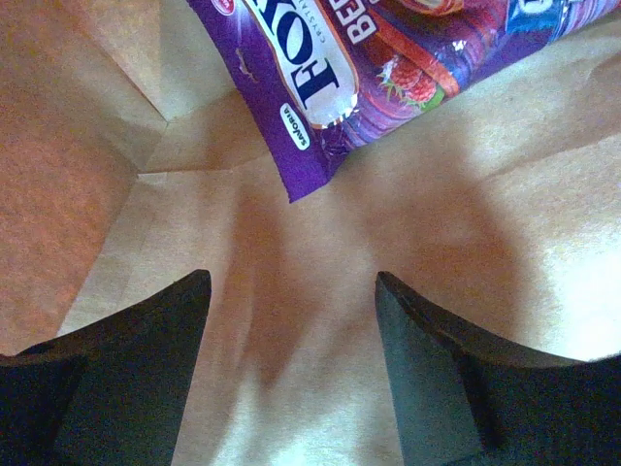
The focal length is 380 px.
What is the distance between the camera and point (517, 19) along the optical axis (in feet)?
0.401

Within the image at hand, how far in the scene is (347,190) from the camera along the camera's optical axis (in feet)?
0.561

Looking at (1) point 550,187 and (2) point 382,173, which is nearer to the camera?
(1) point 550,187

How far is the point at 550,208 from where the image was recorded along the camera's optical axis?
12.8 centimetres

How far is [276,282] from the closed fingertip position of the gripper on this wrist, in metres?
0.027

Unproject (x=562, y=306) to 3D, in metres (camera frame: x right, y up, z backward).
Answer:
(0.081, -0.024, -0.118)

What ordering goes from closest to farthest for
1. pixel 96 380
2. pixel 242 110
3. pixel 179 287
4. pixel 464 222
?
pixel 96 380 → pixel 179 287 → pixel 464 222 → pixel 242 110

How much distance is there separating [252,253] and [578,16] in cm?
15.6

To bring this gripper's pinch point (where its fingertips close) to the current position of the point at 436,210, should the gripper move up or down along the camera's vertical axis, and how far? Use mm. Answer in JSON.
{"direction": "up", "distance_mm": 28}

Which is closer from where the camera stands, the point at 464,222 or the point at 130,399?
the point at 130,399

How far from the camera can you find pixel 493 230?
0.444ft

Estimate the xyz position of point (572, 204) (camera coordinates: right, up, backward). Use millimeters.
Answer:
(88, 9, -124)

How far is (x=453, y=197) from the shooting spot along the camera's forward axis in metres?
0.147

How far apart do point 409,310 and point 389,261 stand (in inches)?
2.02

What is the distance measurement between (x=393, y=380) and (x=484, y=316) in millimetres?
40

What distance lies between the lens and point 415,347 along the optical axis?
0.095 meters

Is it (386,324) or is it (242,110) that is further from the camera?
(242,110)

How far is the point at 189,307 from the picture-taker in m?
0.123

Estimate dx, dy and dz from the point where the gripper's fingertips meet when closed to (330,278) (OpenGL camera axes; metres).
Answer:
(0.016, -0.001, -0.014)

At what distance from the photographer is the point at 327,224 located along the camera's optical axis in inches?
6.74

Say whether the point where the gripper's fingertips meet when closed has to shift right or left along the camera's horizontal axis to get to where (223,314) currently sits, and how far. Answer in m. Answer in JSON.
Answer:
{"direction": "left", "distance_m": 0.034}

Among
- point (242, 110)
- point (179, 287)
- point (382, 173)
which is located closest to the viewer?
point (179, 287)

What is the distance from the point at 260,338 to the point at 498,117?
134 millimetres

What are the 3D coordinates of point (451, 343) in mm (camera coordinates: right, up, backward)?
(30, -23, -79)

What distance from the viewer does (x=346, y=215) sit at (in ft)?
0.551

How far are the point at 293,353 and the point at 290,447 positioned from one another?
0.113 feet
